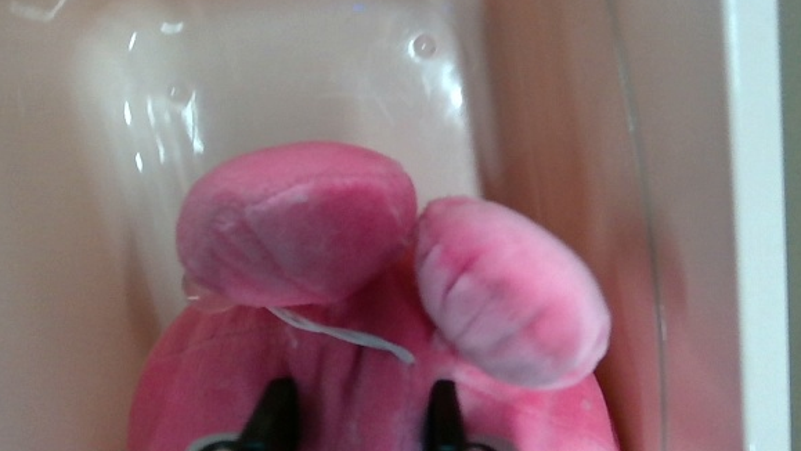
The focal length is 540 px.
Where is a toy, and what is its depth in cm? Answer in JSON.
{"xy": [321, 285], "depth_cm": 14.2}
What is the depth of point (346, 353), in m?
0.151
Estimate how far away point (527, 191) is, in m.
0.253
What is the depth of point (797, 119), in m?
0.250
